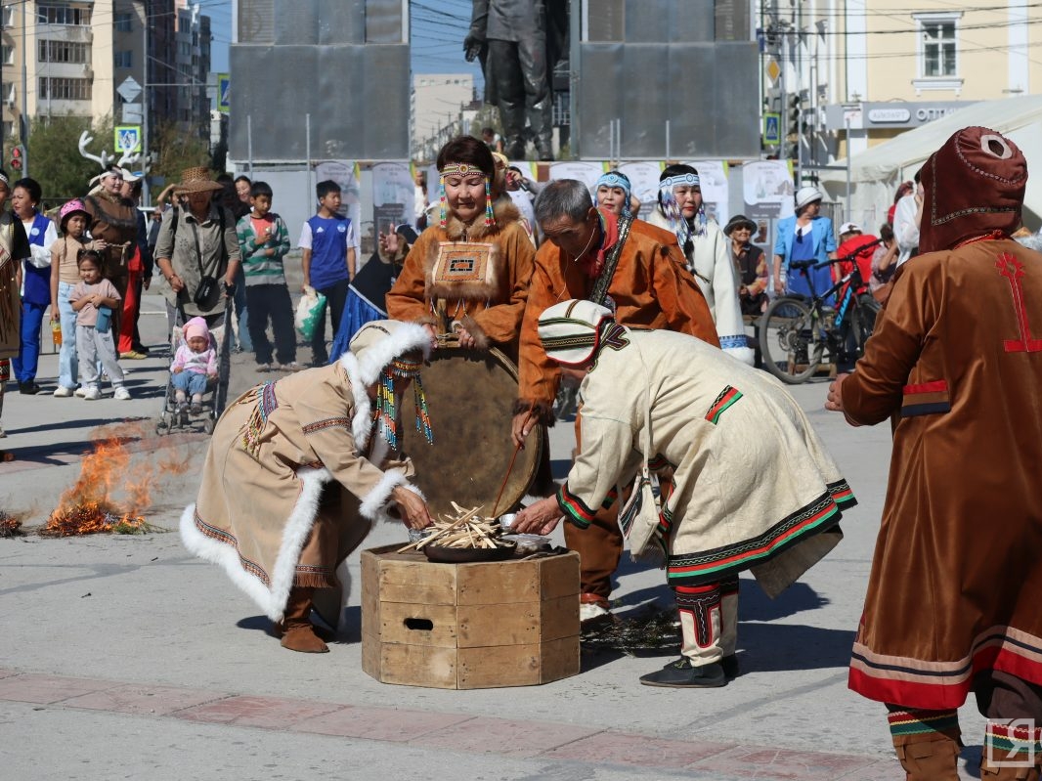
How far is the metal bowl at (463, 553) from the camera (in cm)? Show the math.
Edges: (423, 554), (515, 554)
Physical size ≈ 32.0 cm
Size in pixels = 515 - 423 = 92 px
Focal length ≈ 1740 px
Distance from the camera = focal length × physical size / size in pixels = 1740 × 32.0 / 92 = 605.2 cm
